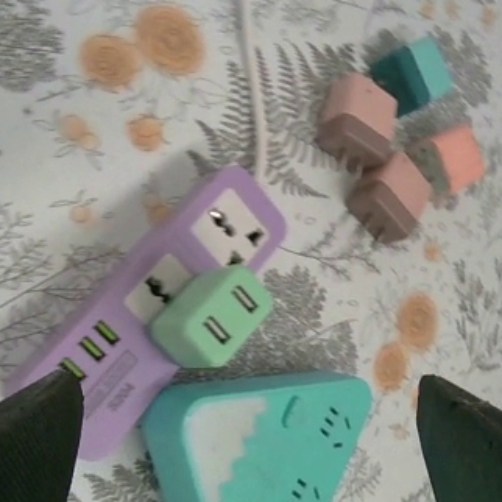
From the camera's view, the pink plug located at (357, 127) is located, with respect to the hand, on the right.
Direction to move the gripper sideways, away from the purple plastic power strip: right.
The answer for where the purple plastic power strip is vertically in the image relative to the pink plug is down.
